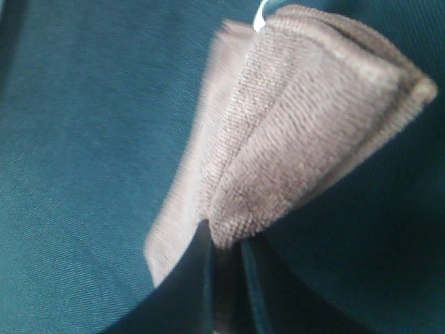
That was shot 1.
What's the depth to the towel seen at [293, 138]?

11.4cm

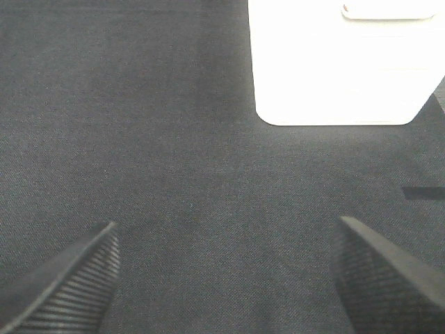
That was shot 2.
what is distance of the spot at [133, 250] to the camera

37.3cm

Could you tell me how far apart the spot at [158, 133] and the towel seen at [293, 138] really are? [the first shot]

14.8cm

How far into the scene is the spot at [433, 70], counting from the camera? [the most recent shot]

38.9cm

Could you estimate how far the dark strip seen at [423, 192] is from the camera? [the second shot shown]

42.0cm

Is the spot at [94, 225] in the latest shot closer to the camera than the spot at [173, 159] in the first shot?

No

